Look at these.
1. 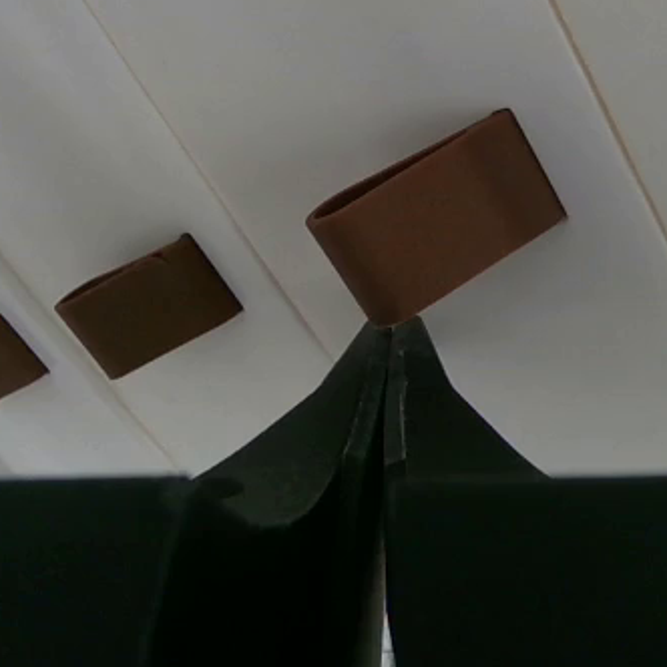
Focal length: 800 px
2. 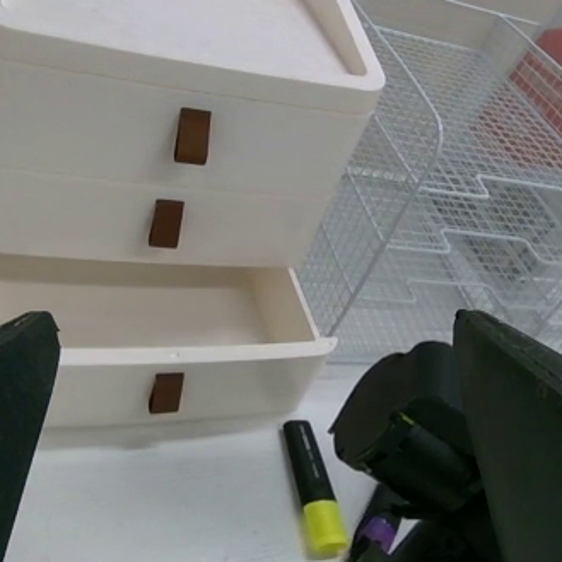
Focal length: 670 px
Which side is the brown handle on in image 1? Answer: Right
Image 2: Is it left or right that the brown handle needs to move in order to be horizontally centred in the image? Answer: Right
